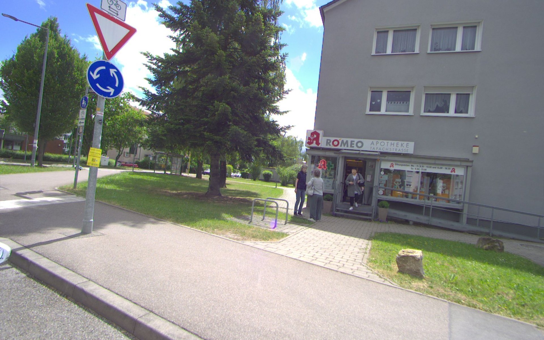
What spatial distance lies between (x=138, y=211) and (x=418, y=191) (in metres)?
11.0

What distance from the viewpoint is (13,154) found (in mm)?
38812

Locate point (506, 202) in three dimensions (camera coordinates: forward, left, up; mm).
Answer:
(11478, -9565, -993)

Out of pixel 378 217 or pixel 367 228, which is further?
pixel 378 217

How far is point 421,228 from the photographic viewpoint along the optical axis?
10.3 metres

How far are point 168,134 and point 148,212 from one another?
4414mm

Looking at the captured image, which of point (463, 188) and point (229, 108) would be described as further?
point (463, 188)

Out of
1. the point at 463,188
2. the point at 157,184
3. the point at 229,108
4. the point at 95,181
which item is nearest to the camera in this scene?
the point at 229,108

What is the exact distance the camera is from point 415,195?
12.4m

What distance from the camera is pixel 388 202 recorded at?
10.8 m

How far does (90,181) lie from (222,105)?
743cm

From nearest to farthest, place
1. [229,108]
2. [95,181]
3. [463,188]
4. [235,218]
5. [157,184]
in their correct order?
1. [235,218]
2. [229,108]
3. [463,188]
4. [95,181]
5. [157,184]

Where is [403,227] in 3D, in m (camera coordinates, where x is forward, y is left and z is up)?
(10.04, -4.68, -1.74)

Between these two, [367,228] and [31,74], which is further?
[31,74]

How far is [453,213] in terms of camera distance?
476 inches

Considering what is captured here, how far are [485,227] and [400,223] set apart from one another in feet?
11.8

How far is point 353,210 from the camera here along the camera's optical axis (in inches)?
443

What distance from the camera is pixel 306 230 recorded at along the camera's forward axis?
7.58 m

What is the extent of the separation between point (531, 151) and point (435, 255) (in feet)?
29.5

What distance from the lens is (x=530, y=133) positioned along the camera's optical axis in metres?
11.3

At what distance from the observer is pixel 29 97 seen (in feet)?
61.1

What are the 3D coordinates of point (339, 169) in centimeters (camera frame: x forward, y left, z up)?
(1332, -315, 36)

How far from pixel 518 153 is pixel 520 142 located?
0.41m
